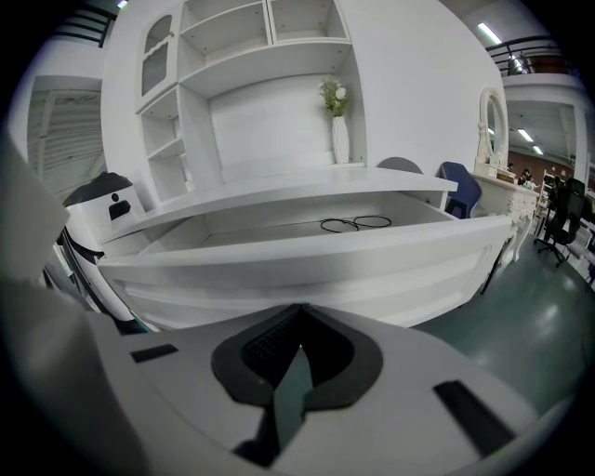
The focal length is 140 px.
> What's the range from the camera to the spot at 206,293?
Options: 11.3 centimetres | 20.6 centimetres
11.3 centimetres
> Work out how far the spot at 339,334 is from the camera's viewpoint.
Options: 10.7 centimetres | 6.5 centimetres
6.5 centimetres
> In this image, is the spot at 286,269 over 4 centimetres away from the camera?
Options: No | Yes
Yes
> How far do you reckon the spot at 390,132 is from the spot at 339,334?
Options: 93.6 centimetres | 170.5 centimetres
93.6 centimetres
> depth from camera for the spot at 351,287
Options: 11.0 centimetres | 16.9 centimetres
11.0 centimetres
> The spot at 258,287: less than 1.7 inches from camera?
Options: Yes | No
No
